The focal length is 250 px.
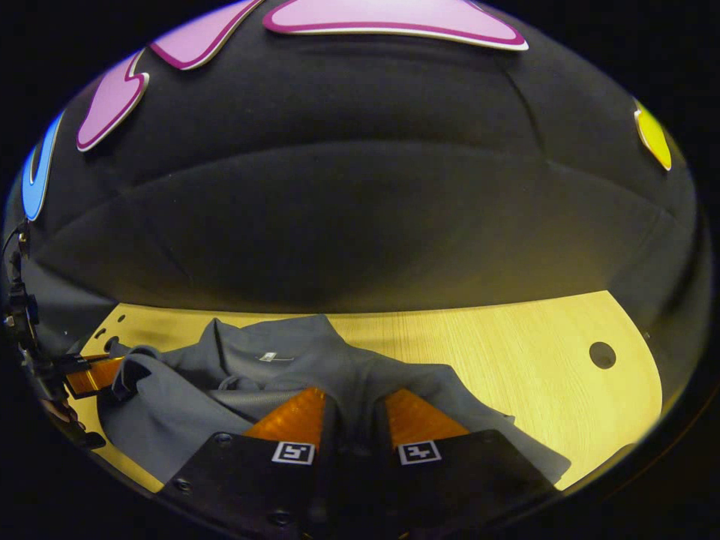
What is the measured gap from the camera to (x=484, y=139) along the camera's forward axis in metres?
0.123

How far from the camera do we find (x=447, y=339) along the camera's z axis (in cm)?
28.5

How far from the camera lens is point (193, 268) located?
0.239 metres

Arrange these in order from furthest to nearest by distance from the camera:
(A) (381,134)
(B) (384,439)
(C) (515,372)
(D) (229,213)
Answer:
(C) (515,372), (D) (229,213), (A) (381,134), (B) (384,439)

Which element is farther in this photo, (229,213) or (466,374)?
(466,374)

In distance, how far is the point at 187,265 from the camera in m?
0.234

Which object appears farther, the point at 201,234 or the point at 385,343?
the point at 385,343

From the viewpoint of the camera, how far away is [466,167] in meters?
0.143

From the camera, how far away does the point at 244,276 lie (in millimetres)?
252

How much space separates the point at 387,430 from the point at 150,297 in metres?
0.460

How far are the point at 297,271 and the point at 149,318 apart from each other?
40.6 centimetres

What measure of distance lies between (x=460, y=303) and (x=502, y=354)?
10.0 centimetres

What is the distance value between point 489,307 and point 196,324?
0.474 m

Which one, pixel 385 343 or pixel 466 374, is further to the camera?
pixel 385 343

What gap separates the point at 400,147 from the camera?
13.6 centimetres

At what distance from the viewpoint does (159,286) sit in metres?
0.273

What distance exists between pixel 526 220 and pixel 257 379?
13.64 inches

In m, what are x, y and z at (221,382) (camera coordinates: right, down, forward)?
(-0.172, 0.159, 0.234)

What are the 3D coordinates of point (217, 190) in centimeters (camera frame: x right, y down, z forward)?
(-11.4, -7.4, 16.1)

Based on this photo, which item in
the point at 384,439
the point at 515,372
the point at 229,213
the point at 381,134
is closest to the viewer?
the point at 384,439

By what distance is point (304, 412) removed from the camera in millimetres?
95

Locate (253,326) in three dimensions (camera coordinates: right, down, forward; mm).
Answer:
(-154, 93, 315)
